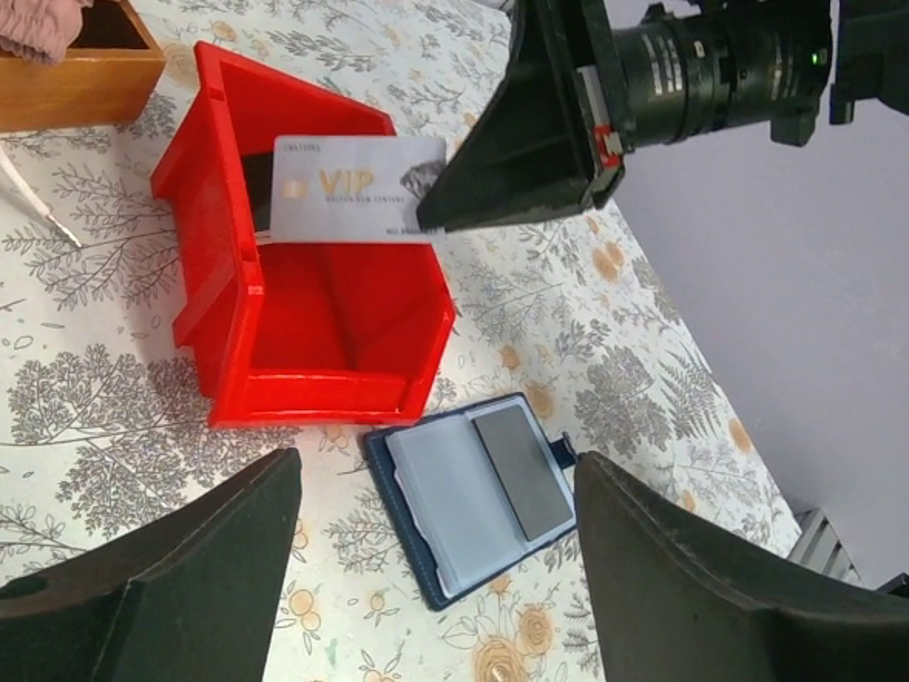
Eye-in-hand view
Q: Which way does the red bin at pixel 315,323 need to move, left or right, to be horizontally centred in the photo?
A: Right.
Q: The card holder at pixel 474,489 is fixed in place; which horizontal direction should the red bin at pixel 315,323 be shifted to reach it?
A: Right.
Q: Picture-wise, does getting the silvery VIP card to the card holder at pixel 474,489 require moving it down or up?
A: Down.
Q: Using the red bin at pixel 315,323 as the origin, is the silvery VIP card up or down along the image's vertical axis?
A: Up.
